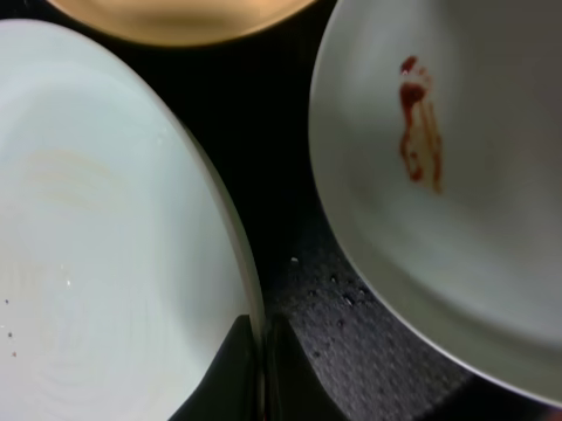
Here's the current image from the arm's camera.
**How much distance lies between the point at (145, 29) and the point at (437, 384), point to point (centimeters)? Round it. Reply in plain English.**
Approximately 19 cm.

**Find the depth of the point at (437, 384). (Unit: centimeters) Round it. Reply in plain English.**
16 cm from the camera.

**Now find how far the point at (397, 50) is from the point at (516, 83). (Unit: centimeters) Round it. Reply in plain English.**
I'd say 4 cm.

**Find the depth of the point at (397, 50). (Unit: centimeters) Round it. Reply in plain English.**
Estimated at 14 cm.

